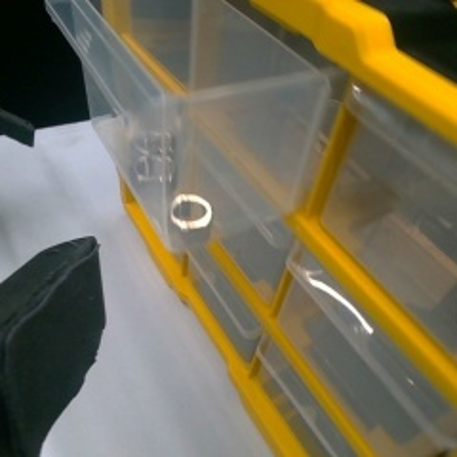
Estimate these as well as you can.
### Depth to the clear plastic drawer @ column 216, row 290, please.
In camera coordinates, the clear plastic drawer @ column 216, row 290 has a depth of 322 mm.

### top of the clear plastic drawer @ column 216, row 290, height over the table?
Measured up from the table, the highest point of the clear plastic drawer @ column 216, row 290 is at 103 mm.

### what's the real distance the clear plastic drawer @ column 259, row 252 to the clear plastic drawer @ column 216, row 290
The real-world distance between the clear plastic drawer @ column 259, row 252 and the clear plastic drawer @ column 216, row 290 is approximately 67 mm.

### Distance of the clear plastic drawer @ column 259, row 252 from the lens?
The range from the camera to the clear plastic drawer @ column 259, row 252 is 273 mm.

